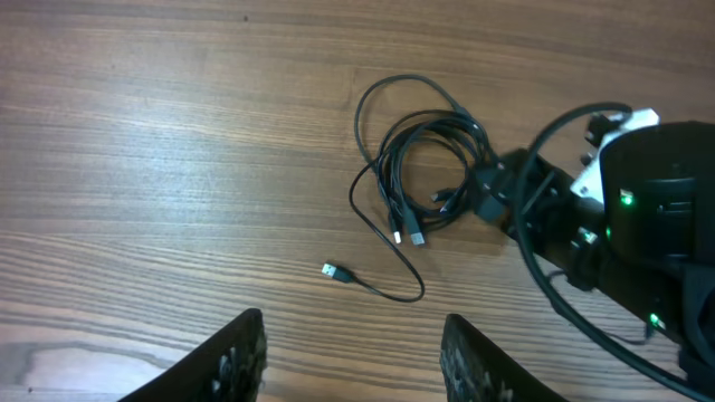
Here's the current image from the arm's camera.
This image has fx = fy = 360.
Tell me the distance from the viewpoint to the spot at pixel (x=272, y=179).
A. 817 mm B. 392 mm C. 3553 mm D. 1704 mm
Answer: B.
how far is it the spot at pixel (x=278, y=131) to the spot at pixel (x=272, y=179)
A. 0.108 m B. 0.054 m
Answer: B.
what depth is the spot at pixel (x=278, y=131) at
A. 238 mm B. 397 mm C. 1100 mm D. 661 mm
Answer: B.
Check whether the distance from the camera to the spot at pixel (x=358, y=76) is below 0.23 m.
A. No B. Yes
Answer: A.
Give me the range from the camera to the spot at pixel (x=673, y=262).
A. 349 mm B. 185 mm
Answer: B.
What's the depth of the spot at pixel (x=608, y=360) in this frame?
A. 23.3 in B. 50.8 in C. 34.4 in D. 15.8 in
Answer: D.
